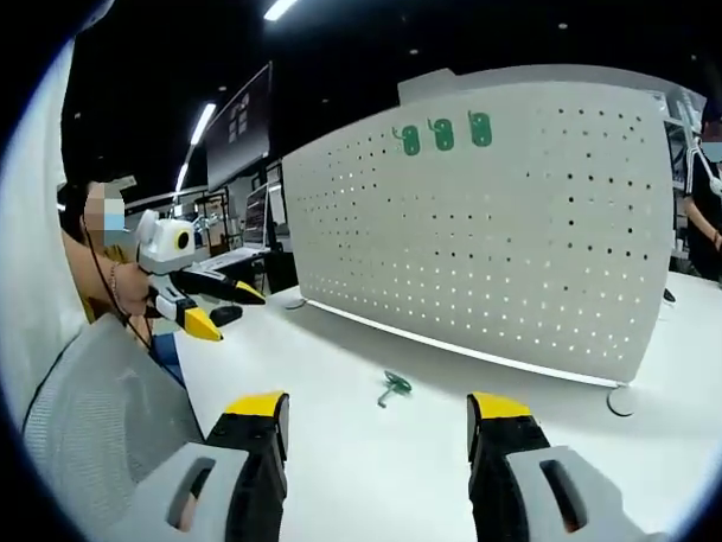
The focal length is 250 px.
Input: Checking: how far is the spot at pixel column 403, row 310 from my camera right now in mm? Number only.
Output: 411
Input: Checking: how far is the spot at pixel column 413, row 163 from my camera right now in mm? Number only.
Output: 324
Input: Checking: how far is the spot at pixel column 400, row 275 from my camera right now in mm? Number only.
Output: 398
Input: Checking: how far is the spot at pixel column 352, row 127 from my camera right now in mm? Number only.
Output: 380
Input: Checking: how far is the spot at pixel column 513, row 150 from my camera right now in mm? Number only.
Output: 224
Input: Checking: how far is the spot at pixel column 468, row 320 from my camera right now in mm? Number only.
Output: 329
